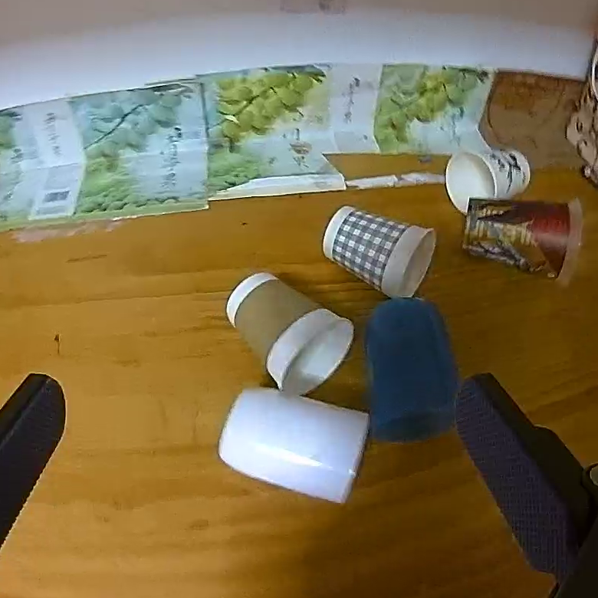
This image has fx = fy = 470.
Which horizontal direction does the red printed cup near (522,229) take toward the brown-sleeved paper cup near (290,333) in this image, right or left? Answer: left
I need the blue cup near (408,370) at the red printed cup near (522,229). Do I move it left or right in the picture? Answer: right
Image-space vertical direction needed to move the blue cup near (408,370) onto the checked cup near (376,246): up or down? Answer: up
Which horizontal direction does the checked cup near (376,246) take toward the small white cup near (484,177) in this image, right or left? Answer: right
